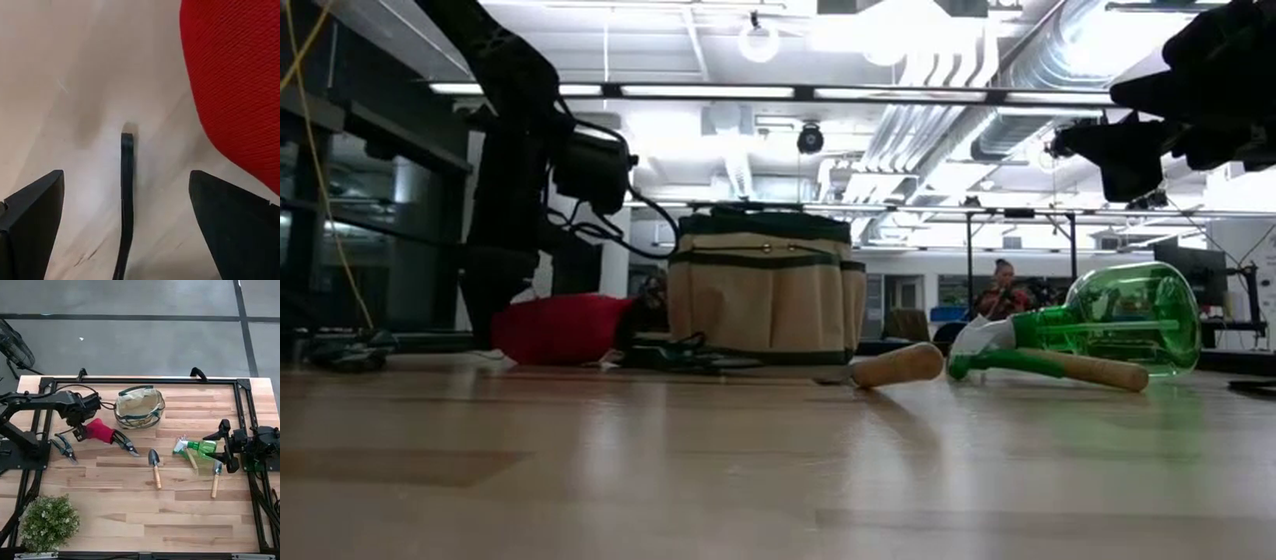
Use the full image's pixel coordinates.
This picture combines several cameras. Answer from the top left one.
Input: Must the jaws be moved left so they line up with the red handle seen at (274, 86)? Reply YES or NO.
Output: NO.
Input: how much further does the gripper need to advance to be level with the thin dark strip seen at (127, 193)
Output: Around 1.5 centimeters.
